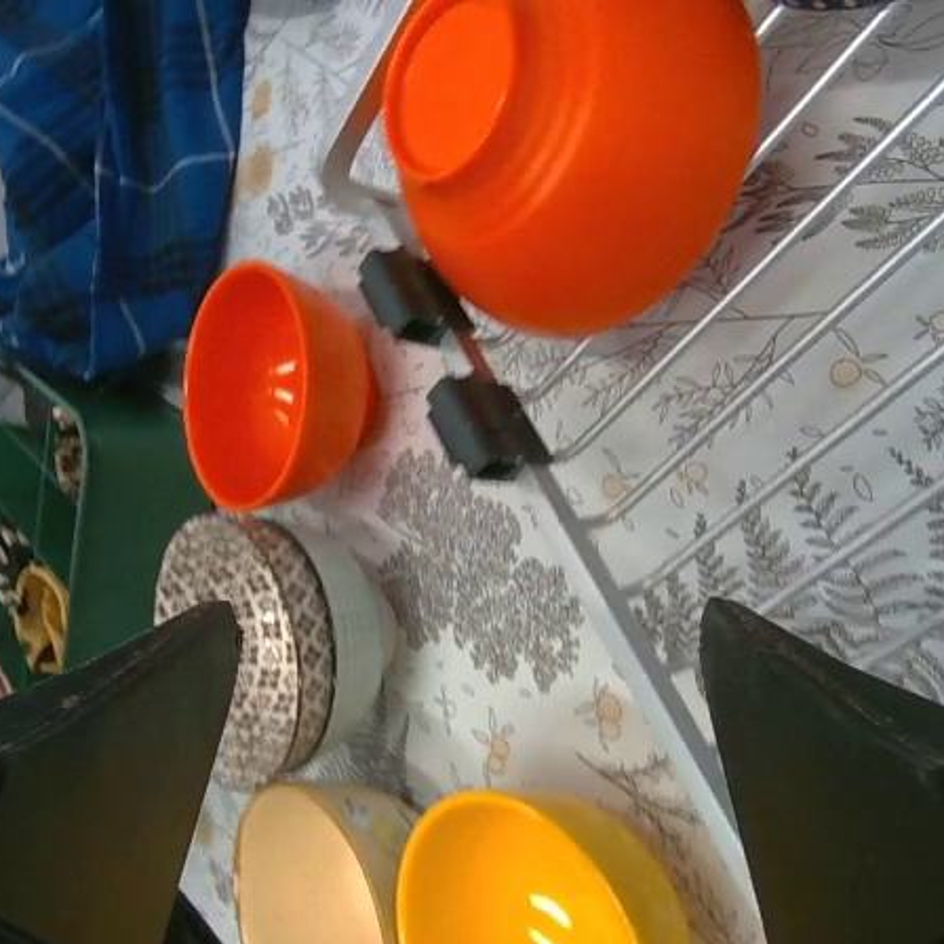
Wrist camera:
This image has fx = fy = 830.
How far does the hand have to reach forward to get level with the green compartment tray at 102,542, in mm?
199
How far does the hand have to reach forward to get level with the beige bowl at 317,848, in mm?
36
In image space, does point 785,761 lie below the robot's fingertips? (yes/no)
yes
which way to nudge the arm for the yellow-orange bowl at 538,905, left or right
right
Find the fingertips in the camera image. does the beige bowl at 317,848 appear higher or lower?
lower
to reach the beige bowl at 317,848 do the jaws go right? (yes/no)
no
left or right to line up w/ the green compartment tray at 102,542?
left
